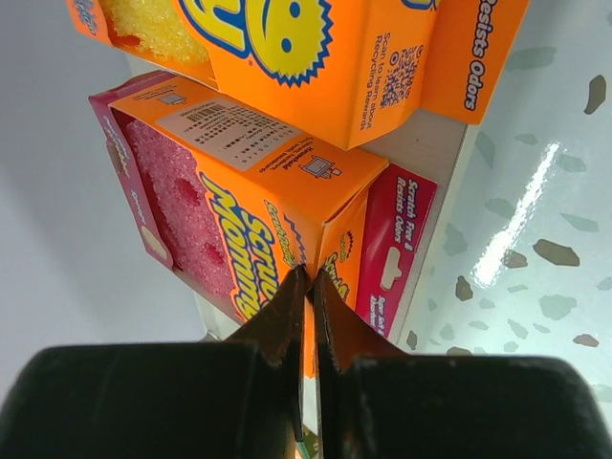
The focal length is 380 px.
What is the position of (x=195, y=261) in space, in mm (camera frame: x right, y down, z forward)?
(-62, 14, 199)

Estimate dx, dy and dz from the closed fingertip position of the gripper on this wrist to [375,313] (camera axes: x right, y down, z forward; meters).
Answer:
(0.032, 0.020, 0.036)

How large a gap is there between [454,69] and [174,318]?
48.0cm

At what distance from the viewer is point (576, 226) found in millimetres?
169

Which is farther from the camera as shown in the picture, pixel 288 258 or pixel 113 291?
pixel 113 291

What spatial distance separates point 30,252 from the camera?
326mm

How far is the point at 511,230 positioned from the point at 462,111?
112 mm

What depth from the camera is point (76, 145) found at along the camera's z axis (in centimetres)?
31.4

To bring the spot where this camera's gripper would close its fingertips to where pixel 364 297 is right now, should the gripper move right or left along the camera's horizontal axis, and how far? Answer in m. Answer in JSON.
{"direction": "right", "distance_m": 0.026}

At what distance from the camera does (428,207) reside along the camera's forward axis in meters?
0.13

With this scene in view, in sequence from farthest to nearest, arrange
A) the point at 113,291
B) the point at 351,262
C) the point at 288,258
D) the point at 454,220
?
the point at 113,291, the point at 454,220, the point at 351,262, the point at 288,258

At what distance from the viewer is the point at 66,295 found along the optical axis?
0.37m

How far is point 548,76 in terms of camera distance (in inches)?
5.79

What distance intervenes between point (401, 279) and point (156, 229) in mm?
134

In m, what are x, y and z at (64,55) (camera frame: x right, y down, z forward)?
(-0.190, -0.137, 0.284)

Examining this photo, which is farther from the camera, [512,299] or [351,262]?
[512,299]

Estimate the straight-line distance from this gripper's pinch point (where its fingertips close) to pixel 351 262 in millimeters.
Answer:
22

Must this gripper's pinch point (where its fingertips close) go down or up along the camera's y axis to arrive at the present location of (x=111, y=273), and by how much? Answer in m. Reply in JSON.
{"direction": "down", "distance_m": 0.023}

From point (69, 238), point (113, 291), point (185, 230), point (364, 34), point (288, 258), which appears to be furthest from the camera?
point (113, 291)

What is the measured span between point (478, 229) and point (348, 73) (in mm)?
152

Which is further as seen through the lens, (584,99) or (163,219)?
(163,219)

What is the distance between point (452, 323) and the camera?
25.1 centimetres

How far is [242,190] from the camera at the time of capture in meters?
0.13

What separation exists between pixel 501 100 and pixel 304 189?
0.10m

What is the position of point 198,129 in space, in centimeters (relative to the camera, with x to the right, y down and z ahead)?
(-4.4, -4.1, 14.4)

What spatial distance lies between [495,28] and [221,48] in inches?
2.61

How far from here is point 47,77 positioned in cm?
28.1
